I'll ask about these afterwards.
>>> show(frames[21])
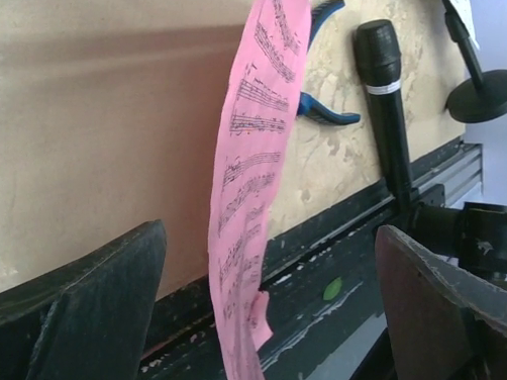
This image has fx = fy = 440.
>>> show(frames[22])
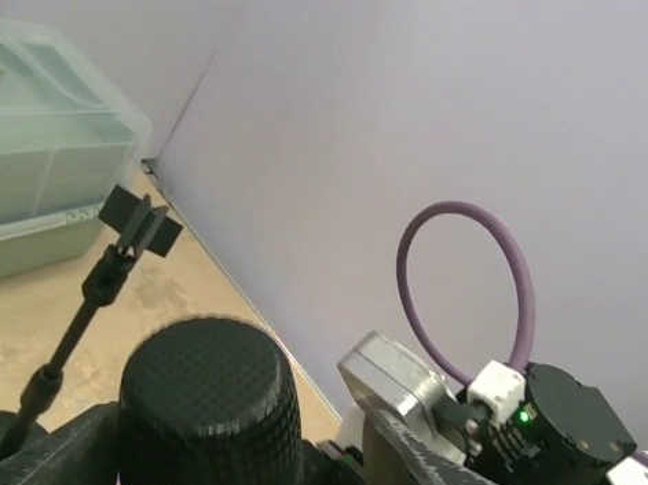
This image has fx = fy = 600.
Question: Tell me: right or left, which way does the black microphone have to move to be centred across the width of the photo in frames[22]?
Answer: Right.

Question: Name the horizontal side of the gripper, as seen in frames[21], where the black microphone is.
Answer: Right.

